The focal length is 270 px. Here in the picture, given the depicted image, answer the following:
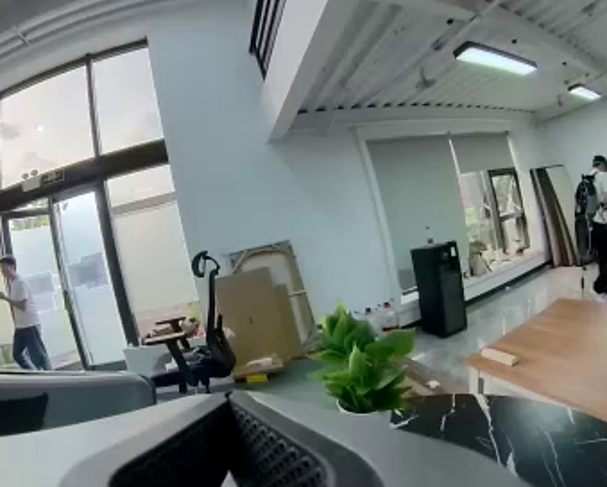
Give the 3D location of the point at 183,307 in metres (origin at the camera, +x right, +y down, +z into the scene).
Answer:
(-1.421, 0.767, 2.961)

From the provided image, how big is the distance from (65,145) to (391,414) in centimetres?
421.8

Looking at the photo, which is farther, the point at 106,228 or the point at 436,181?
the point at 436,181

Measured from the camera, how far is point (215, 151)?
2879 mm

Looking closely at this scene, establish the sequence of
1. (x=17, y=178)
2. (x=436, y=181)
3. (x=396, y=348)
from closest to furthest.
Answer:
(x=396, y=348) < (x=17, y=178) < (x=436, y=181)

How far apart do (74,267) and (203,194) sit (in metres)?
1.956

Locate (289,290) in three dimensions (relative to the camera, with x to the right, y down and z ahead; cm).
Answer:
(-14.4, 50.4, 286.7)

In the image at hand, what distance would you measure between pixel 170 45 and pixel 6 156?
2.816 metres

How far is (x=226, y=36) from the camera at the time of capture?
3046 millimetres

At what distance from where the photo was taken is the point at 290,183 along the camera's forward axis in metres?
3.123

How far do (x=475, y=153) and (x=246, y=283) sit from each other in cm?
440.9

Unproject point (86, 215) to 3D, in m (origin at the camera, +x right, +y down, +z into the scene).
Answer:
(-2.679, -0.405, 2.700)

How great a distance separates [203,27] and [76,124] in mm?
2166

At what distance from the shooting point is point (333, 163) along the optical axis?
333.3 cm

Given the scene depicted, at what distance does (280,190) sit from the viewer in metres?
3.074

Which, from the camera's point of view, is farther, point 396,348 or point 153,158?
point 153,158

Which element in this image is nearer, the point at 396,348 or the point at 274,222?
the point at 396,348

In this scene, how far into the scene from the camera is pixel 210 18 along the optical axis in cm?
300.9

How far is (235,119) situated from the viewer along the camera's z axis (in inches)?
117.27

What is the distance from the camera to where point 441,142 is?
164.24 inches

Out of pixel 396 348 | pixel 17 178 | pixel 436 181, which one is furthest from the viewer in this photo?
pixel 436 181

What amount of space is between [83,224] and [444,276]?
4.459 meters

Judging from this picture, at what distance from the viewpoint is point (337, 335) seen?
0.574 meters
